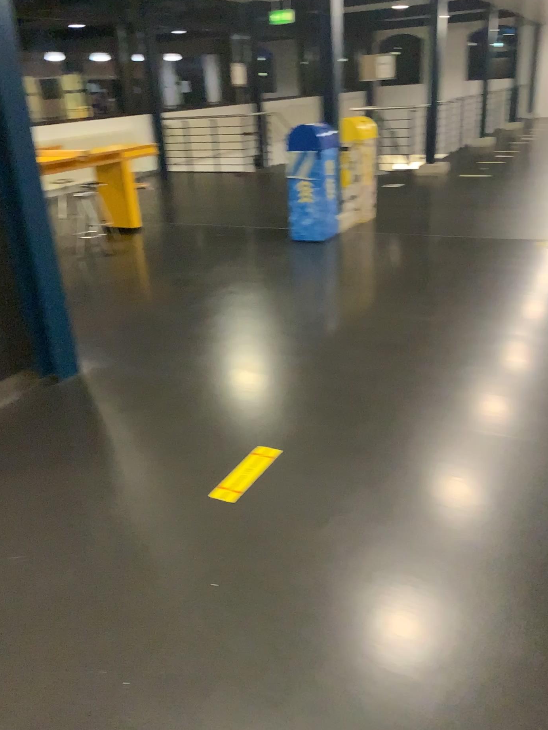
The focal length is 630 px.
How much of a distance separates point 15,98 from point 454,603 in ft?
9.48

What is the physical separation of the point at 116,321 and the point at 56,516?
2172mm

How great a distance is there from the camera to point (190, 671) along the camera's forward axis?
169 cm

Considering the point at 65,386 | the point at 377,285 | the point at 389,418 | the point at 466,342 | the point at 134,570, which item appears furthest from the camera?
the point at 377,285

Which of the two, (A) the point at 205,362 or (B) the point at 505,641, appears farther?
(A) the point at 205,362

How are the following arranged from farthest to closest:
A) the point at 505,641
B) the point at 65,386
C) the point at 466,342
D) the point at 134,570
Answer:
the point at 466,342 → the point at 65,386 → the point at 134,570 → the point at 505,641

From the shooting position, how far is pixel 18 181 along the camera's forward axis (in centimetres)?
311

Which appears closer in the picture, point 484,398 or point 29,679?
point 29,679

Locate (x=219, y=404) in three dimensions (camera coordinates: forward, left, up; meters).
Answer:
(3.10, 0.26, -0.19)

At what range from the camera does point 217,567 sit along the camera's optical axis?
205 cm

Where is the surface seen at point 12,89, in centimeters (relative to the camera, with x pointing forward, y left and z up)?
(299, 125, 132)

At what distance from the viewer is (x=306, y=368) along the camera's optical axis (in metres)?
3.43

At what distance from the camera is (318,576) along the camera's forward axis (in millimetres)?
1981

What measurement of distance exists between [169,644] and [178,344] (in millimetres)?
2289

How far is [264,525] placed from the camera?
222 centimetres

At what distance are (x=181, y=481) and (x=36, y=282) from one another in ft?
4.78

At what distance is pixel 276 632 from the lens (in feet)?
5.86

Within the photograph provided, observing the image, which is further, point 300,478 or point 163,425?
point 163,425

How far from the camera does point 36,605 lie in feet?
6.34

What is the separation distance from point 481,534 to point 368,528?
372mm

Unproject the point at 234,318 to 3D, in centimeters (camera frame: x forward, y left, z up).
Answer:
(422, 26, 31)

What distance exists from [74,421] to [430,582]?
6.01ft

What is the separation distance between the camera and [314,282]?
190 inches
